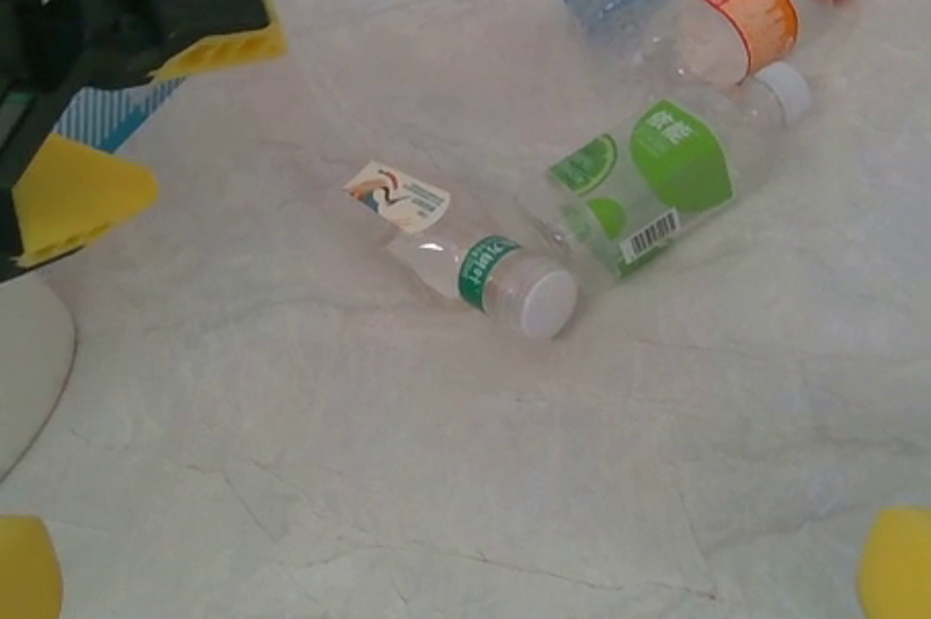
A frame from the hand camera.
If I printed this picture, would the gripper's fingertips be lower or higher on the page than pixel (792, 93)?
Lower.
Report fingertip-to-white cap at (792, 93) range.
Approx. 38.6cm.
